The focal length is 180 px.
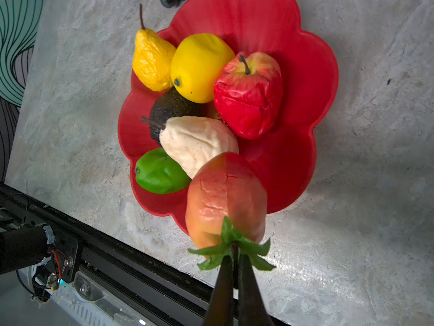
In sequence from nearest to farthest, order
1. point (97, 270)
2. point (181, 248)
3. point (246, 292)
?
point (246, 292) → point (181, 248) → point (97, 270)

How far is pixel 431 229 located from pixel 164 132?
24.3 centimetres

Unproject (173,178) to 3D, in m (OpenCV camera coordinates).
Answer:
(-0.045, 0.015, 0.201)

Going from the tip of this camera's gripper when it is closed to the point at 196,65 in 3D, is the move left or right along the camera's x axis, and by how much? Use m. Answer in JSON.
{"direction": "left", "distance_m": 0.027}

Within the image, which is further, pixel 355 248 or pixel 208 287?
pixel 208 287

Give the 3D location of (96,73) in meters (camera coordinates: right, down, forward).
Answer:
(-0.235, -0.165, 0.384)

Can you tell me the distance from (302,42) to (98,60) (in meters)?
0.394

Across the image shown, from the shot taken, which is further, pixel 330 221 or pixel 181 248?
pixel 181 248

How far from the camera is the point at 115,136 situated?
0.339 metres

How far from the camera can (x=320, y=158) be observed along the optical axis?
183 millimetres

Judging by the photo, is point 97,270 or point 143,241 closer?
point 143,241

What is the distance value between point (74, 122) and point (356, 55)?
488mm

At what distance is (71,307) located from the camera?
34.3cm

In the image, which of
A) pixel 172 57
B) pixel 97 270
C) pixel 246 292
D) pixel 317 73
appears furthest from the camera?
pixel 97 270

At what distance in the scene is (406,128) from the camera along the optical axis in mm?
151

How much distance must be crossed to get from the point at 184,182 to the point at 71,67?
0.412 meters

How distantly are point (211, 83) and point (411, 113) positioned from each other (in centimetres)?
18.9

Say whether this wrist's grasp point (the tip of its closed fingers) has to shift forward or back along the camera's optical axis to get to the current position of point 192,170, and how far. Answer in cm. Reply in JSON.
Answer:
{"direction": "forward", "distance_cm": 8.7}

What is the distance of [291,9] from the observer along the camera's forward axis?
0.532 ft

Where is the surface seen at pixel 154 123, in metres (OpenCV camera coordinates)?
(-0.069, -0.042, 0.216)

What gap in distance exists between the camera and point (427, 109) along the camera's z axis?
0.145 m

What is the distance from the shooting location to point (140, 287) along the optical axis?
0.278 meters

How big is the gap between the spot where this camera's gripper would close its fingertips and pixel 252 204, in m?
0.031

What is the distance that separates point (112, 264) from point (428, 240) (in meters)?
0.393

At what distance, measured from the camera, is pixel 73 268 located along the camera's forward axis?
339 mm

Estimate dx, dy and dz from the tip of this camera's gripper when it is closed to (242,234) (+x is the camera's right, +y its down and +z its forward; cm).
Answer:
(0.5, -1.4, 0.1)

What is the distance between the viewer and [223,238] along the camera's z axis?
0.094 metres
